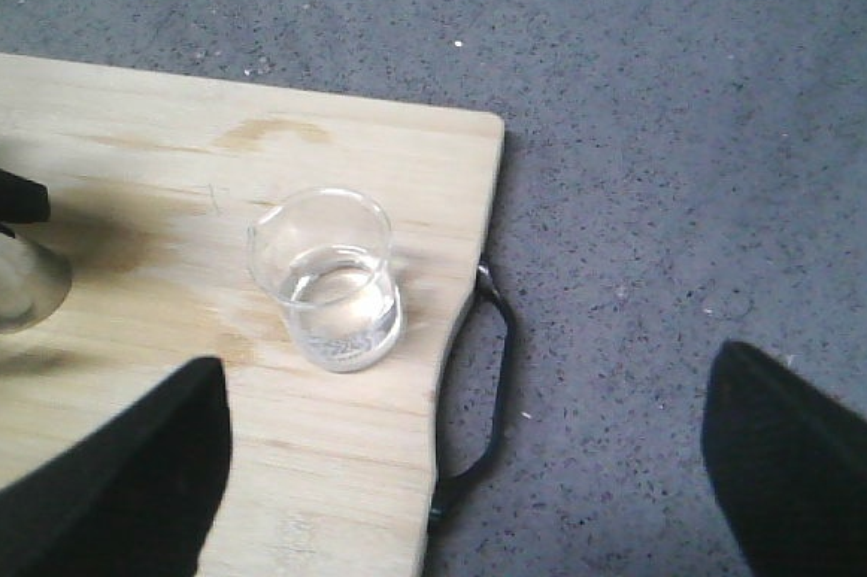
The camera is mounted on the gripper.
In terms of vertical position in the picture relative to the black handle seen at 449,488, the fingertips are further up.
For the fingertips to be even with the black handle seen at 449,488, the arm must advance 11.5 centimeters.
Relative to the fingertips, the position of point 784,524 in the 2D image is lower.
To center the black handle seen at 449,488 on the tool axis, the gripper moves 0.8 centimeters left and 12.0 centimeters down.
